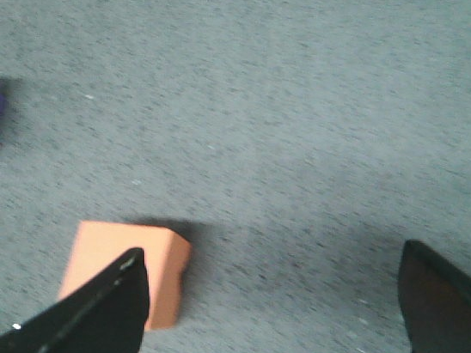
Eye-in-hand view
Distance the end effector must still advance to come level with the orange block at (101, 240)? Approx. 13.7 centimetres
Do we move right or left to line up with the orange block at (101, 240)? Left
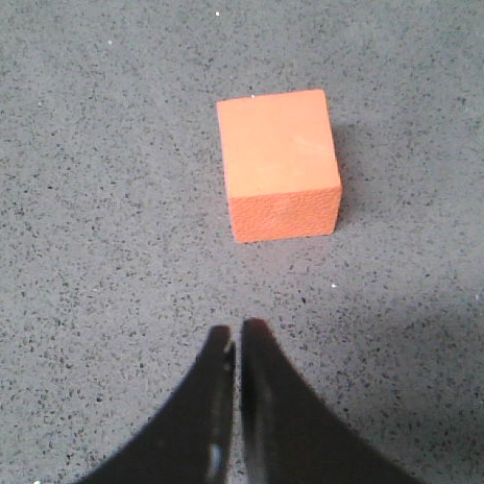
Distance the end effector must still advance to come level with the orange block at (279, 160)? Approx. 16.1 centimetres
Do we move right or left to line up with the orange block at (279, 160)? Right
